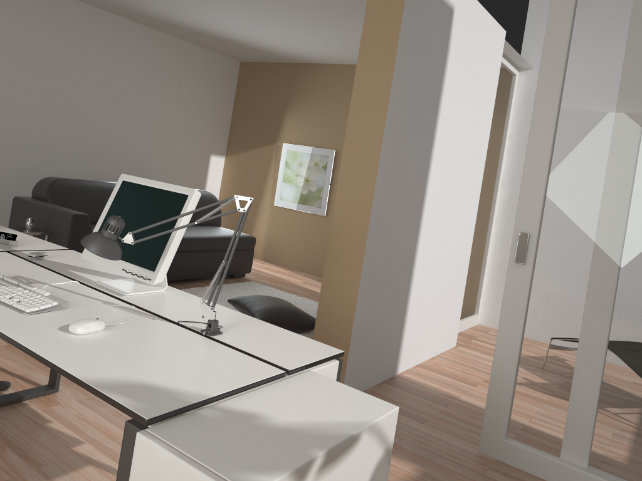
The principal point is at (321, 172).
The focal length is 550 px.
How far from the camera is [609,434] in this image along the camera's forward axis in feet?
8.16

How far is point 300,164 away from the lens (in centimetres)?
697

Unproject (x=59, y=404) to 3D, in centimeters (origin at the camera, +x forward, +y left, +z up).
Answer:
(258, 122, -109)

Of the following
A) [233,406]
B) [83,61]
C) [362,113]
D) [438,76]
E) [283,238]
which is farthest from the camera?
[283,238]

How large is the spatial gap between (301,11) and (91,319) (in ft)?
12.2

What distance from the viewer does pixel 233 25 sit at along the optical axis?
5.71m

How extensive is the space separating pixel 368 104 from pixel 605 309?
1.60 meters

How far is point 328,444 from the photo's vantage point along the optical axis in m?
1.22

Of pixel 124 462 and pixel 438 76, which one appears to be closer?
pixel 124 462

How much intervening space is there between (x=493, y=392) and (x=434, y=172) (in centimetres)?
151

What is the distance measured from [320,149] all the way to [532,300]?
433 centimetres

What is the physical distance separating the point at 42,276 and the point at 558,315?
230cm

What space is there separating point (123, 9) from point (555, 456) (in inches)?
214

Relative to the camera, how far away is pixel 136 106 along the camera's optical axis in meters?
6.45

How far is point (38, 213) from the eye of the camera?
4.48m

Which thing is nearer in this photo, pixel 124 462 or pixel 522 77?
pixel 124 462

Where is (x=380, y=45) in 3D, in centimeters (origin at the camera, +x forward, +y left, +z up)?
(319, -34, 73)

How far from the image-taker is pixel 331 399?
1.46 meters

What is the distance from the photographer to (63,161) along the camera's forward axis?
19.0 ft

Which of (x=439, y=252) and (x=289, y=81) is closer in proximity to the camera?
(x=439, y=252)

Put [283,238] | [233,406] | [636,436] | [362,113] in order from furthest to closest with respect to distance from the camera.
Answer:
[283,238] > [362,113] > [636,436] > [233,406]

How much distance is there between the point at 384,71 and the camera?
10.4ft

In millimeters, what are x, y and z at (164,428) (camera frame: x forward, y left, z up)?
(1170, 332, -544)
